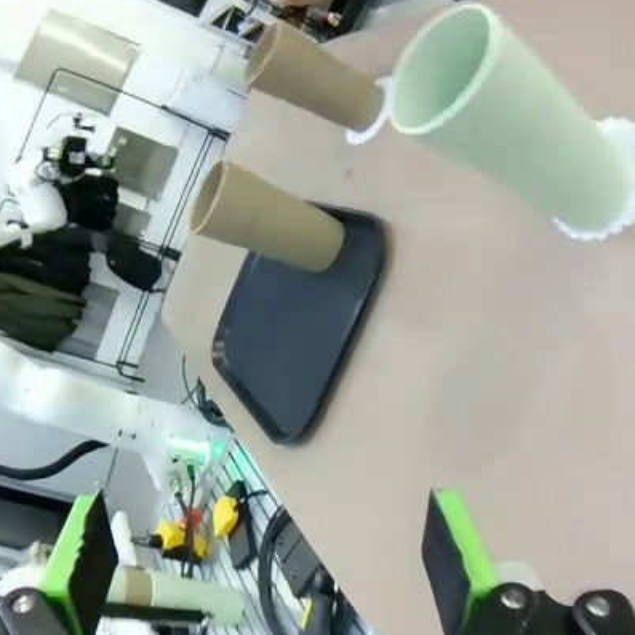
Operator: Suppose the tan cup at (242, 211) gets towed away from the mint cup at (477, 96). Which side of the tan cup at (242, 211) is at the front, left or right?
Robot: left
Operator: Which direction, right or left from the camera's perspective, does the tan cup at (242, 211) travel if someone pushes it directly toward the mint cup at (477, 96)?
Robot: right
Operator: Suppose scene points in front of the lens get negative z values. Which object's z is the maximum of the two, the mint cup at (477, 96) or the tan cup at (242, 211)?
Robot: the mint cup
